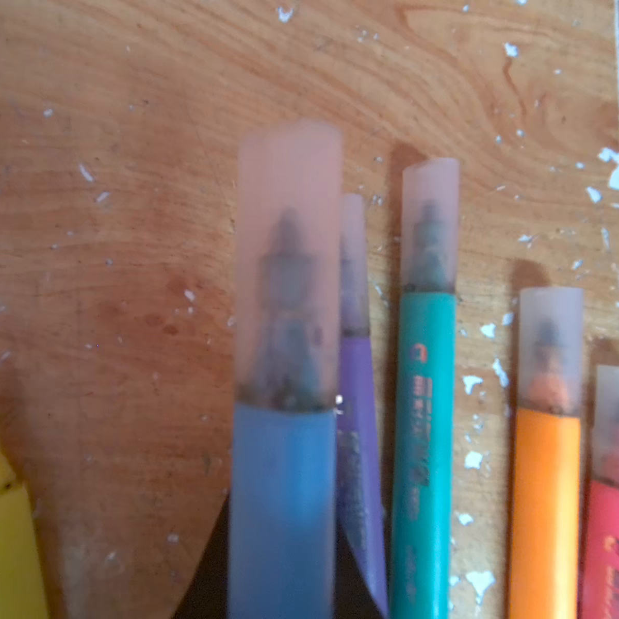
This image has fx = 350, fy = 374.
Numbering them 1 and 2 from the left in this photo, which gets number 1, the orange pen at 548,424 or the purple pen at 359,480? the purple pen
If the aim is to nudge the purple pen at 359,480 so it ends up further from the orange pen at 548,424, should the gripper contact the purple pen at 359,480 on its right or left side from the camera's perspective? right
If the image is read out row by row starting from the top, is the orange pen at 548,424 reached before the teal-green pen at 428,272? no
